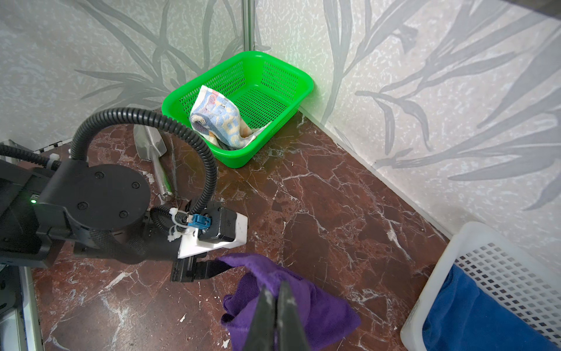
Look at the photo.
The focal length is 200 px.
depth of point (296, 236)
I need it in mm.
430 millimetres
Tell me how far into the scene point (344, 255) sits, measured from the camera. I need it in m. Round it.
0.42 metres
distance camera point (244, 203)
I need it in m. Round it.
0.46 metres
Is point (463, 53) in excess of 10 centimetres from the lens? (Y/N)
Y
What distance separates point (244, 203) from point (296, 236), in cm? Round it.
14 centimetres
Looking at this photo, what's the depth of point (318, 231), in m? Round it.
0.44 metres
